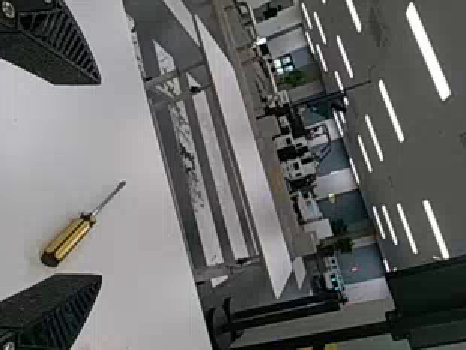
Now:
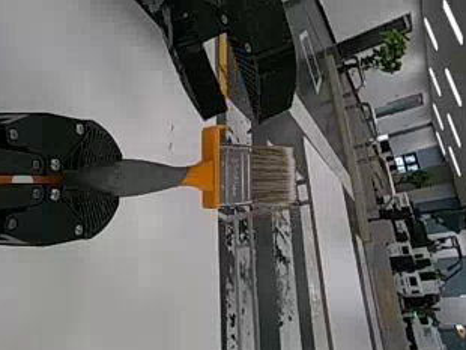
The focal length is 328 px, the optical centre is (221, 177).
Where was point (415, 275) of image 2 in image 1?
[297, 161]
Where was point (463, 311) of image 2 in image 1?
[333, 183]
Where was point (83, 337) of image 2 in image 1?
[56, 127]
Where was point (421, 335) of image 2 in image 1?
[304, 207]
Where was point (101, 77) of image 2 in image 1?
out of view
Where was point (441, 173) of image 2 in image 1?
[311, 71]
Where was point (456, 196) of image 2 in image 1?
[324, 90]
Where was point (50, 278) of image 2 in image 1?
[12, 71]
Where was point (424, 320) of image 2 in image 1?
[306, 195]
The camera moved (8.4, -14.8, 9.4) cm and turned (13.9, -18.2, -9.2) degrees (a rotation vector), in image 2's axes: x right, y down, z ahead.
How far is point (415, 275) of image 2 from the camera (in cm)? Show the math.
In image 1: (297, 161)
Lens distortion: small
Corrected for the turn = (297, 161) rotated by (-13.9, 18.2, 9.2) degrees = (419, 269)
Disparity in y = 269 - 275 = -6 px, too small to triangulate
Depth: about 799.1 cm
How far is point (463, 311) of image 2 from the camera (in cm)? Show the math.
In image 1: (333, 183)
Lens distortion: small
Corrected for the turn = (333, 183) rotated by (-13.9, 18.2, 9.2) degrees = (467, 306)
Disparity in y = 306 - 311 = -5 px, too small to triangulate
Depth: about 1099.0 cm
